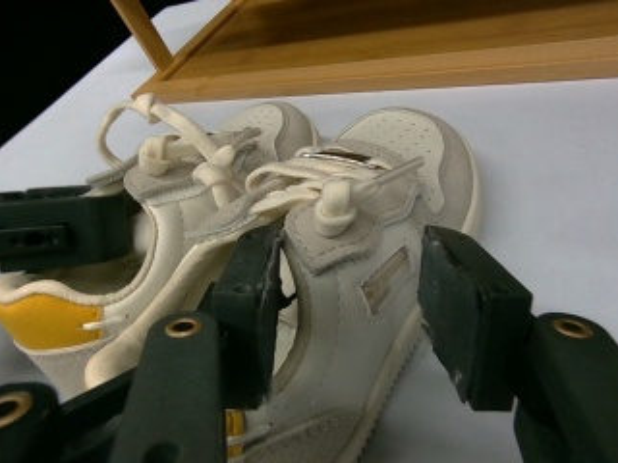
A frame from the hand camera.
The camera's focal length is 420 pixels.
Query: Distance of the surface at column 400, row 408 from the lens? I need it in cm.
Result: about 13.1 cm
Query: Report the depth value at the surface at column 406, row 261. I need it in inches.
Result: about 4.4 in
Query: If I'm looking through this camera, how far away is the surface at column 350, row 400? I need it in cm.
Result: about 11.3 cm
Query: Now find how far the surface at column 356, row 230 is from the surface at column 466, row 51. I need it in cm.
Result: about 18.9 cm
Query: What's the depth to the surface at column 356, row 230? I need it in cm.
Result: about 9.9 cm
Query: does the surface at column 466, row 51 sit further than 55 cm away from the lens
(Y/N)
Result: N
